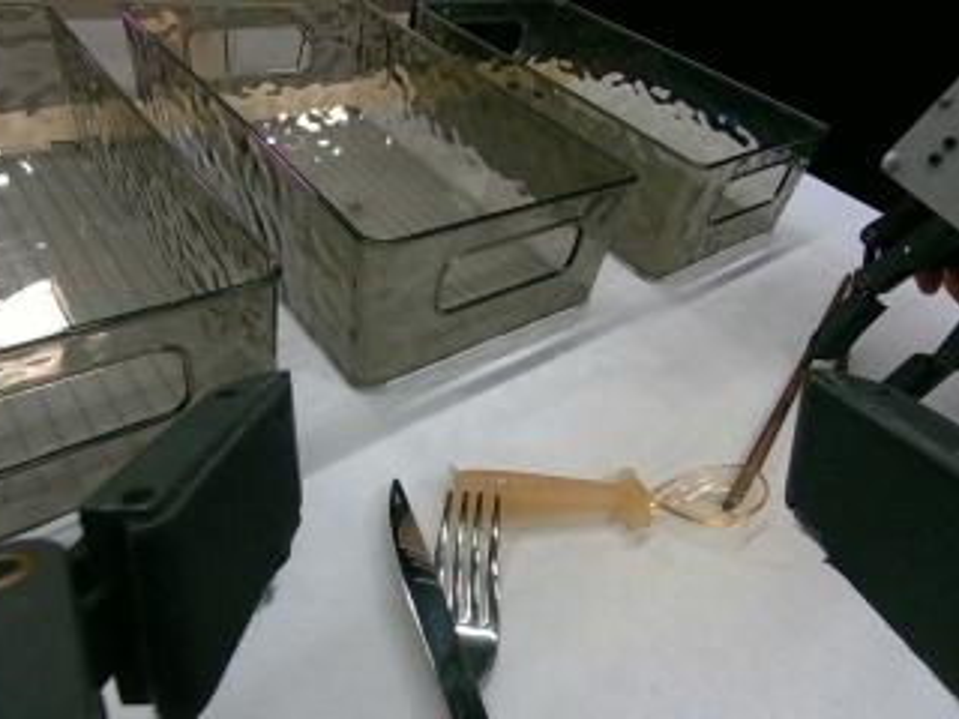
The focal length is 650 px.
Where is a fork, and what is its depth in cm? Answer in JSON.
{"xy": [466, 567], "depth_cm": 22.6}
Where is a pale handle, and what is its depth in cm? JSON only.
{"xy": [534, 495], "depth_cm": 24.9}
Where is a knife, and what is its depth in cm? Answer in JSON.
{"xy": [436, 621], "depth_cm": 20.3}
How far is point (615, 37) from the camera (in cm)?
52.2
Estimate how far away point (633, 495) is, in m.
0.259
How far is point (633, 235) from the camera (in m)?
0.385
